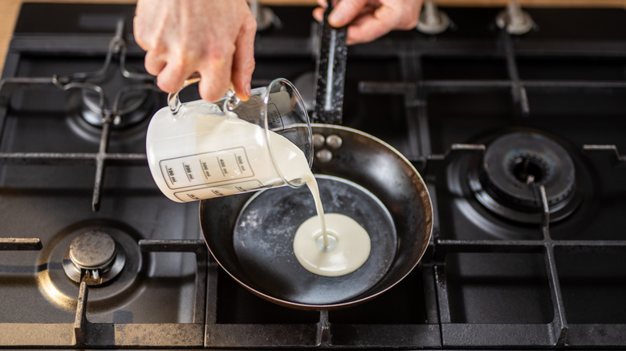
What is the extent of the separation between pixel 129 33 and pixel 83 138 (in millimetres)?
211

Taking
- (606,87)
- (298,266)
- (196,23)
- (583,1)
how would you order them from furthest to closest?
(583,1) > (606,87) > (298,266) > (196,23)

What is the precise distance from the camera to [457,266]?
2.70 feet

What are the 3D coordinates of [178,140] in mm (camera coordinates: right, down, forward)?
(-151, -39, 661)

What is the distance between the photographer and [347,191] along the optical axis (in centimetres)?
89

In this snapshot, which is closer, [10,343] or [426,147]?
[10,343]

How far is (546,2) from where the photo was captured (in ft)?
3.76

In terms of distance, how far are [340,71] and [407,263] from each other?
1.00 feet

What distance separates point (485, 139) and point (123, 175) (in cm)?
57

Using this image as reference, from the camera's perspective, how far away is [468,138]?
0.95 meters

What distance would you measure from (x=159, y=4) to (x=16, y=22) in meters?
0.52

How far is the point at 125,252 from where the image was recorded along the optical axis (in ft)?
2.63

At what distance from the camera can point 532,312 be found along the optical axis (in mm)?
782

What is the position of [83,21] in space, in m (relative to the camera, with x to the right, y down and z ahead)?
(-0.40, -0.27, 1.03)

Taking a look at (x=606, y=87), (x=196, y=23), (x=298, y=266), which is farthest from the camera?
(x=606, y=87)

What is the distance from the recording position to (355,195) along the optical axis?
88 centimetres

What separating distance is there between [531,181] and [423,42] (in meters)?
0.32

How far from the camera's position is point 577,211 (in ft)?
2.86

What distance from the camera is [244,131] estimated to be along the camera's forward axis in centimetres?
65

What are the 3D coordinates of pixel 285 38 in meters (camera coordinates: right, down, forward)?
(-0.05, -0.24, 1.03)

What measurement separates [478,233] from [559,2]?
57 centimetres

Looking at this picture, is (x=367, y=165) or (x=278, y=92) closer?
(x=278, y=92)

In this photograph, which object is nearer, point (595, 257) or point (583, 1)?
point (595, 257)
